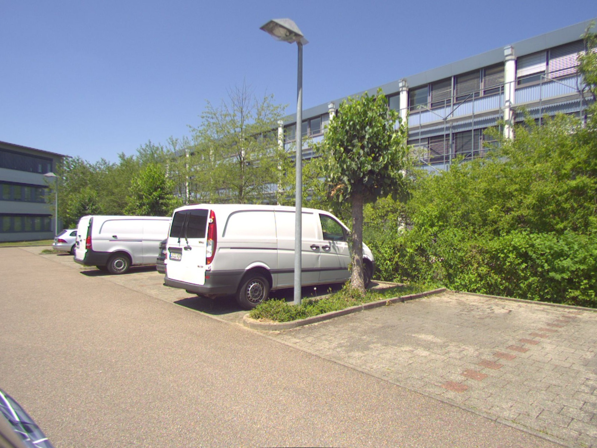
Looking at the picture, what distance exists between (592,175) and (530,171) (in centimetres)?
151

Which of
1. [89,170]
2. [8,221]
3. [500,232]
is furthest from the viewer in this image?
[8,221]

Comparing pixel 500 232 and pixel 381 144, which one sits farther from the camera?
pixel 500 232

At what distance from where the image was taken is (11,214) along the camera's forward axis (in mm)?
39257

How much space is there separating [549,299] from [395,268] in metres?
3.49

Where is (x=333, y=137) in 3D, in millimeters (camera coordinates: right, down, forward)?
(663, -1572, 6922)

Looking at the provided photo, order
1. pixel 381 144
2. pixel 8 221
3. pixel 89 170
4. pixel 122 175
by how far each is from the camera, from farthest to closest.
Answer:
pixel 8 221, pixel 89 170, pixel 122 175, pixel 381 144

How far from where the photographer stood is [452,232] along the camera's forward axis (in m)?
9.92

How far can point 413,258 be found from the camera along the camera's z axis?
919cm

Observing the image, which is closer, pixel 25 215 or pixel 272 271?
pixel 272 271

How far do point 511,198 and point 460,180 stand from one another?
1.65m

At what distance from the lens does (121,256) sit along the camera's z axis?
12.1 m

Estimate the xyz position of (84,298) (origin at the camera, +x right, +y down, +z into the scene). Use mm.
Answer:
(-4549, 1545, 8027)

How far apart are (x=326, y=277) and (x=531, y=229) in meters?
5.14

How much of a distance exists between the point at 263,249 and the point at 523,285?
540 centimetres

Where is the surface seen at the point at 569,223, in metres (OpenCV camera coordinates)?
(5.39, -0.02, 7.29)

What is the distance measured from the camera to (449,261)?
8863 mm

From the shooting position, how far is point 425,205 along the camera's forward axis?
10881mm

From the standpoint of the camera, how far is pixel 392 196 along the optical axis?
24.2 ft

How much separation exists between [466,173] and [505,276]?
2.80m

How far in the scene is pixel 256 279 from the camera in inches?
261

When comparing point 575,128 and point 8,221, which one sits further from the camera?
point 8,221

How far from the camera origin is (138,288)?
9416 mm
